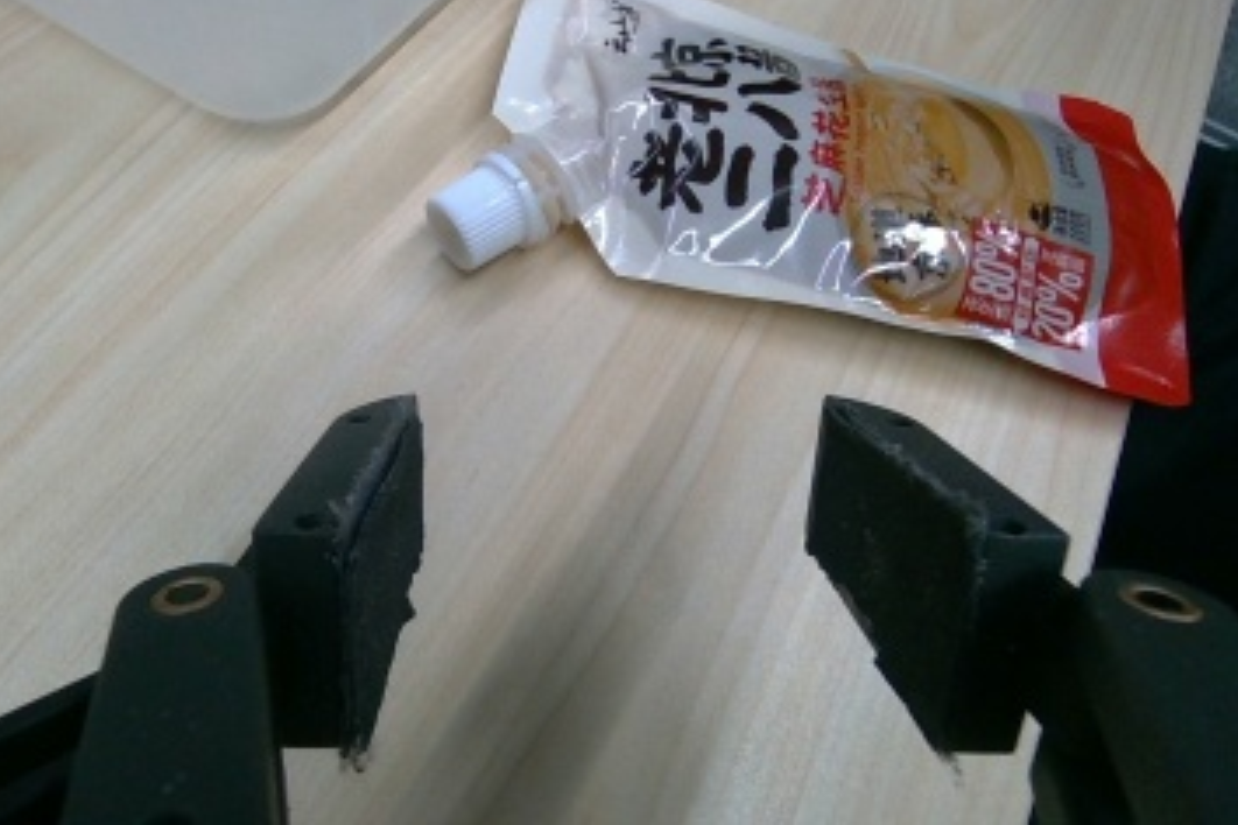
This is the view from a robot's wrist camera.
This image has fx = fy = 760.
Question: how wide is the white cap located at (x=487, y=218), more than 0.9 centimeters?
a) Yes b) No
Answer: a

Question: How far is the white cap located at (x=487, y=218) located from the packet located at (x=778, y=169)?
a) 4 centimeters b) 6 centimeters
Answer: b

